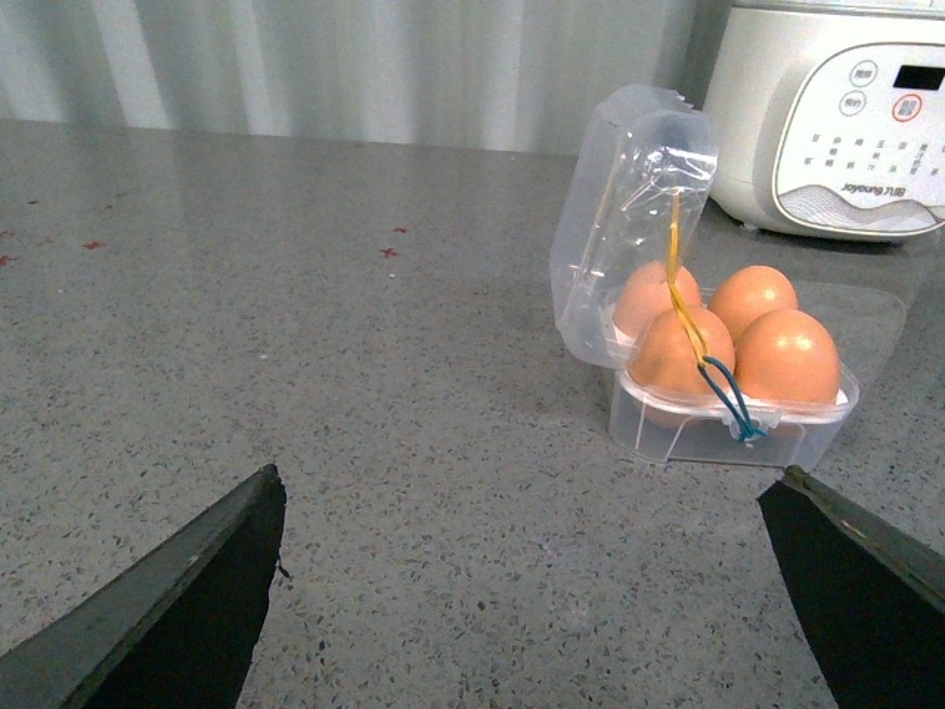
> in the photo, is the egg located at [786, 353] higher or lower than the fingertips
higher
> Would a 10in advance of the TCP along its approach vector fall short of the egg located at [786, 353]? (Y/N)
N
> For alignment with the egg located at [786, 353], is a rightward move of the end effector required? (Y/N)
Y
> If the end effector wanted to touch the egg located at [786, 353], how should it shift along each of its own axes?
right: 4.7in, down: 1.8in, forward: 5.2in
